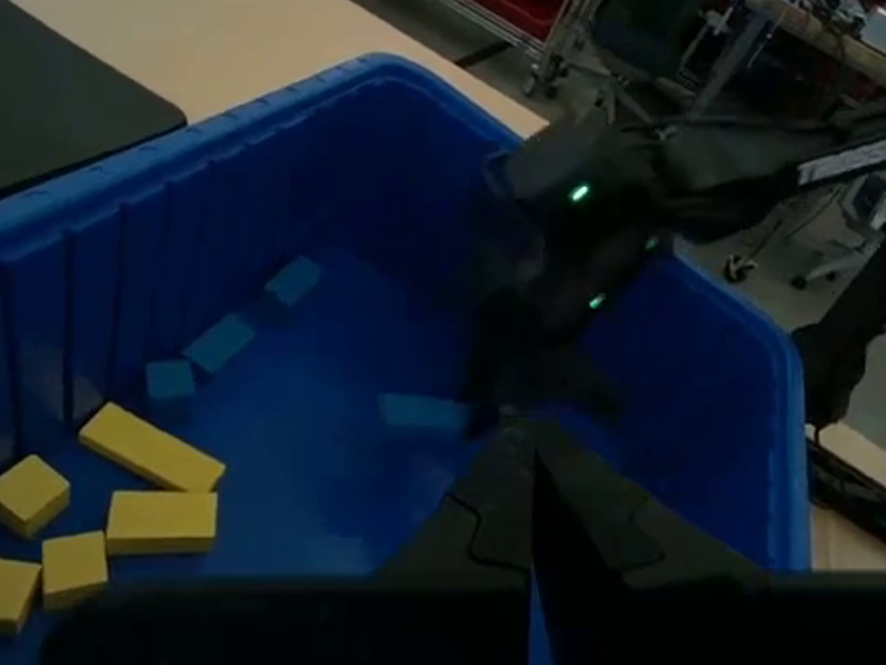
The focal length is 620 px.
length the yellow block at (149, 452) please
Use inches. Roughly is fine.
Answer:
4 in
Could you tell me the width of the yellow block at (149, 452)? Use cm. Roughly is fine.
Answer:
3 cm
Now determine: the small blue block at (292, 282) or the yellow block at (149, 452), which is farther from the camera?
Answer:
The small blue block
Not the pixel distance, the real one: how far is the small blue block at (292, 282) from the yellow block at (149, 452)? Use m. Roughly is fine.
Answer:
0.20 m
